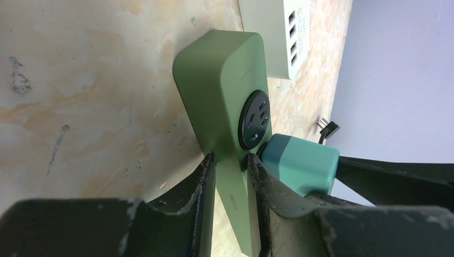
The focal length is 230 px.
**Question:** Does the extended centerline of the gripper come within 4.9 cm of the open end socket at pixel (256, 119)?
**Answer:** yes

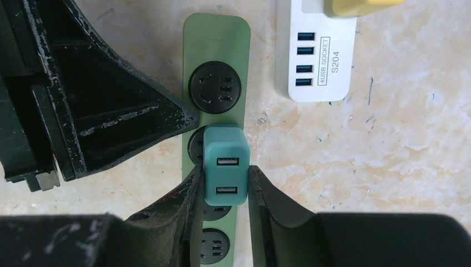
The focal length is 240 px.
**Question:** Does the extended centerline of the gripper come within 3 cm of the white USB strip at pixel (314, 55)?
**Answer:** no

